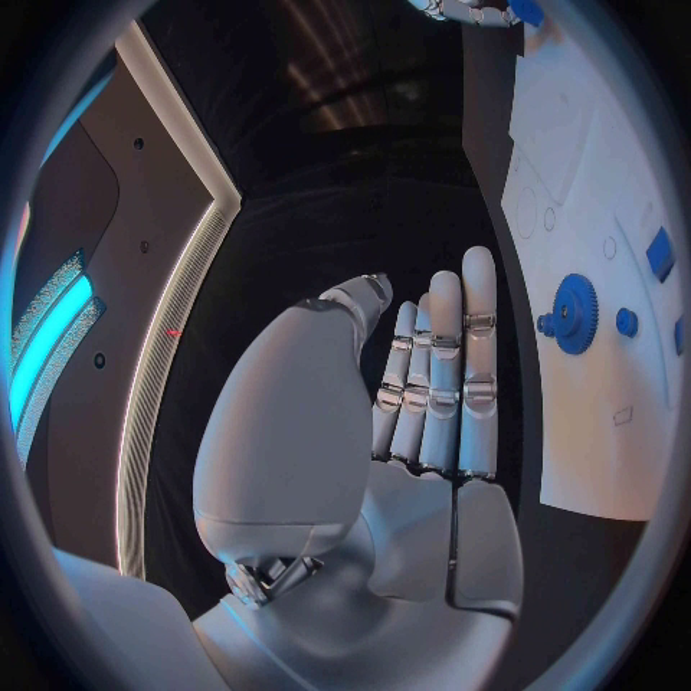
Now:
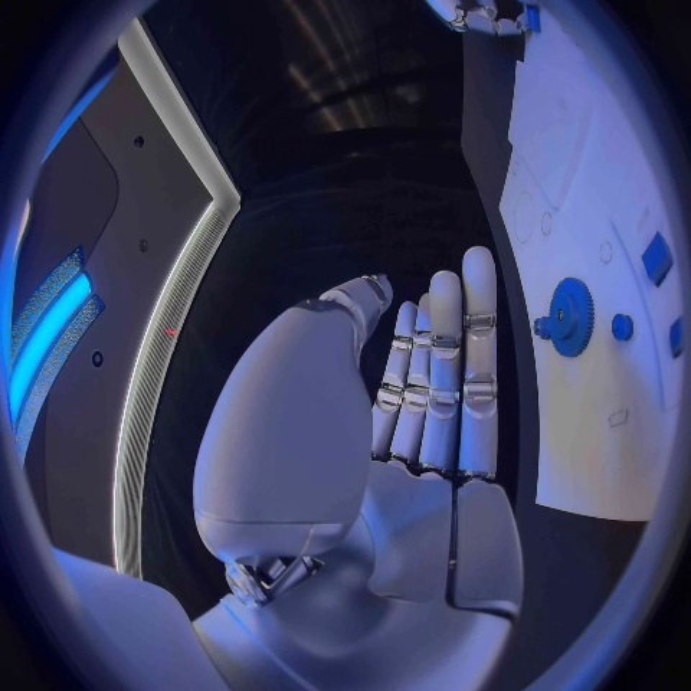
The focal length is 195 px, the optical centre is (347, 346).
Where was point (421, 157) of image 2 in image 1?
[421, 155]
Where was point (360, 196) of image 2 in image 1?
[361, 194]
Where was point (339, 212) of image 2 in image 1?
[339, 211]
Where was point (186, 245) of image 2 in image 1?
[187, 246]
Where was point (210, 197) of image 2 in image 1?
[211, 198]
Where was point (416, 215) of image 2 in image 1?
[417, 212]
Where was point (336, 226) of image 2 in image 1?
[336, 225]
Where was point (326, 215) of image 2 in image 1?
[326, 214]
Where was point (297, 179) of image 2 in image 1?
[297, 178]
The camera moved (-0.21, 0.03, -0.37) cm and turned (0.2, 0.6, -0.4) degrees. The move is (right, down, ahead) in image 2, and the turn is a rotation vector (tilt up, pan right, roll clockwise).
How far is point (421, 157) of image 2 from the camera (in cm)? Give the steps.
In image 1: (421, 155)
Lens distortion: too large to triangulate
Depth by eye ≈ 95.5 cm
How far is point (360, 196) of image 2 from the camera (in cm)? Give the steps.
In image 1: (361, 194)
Lens distortion: too large to triangulate
Depth by eye ≈ 100.1 cm
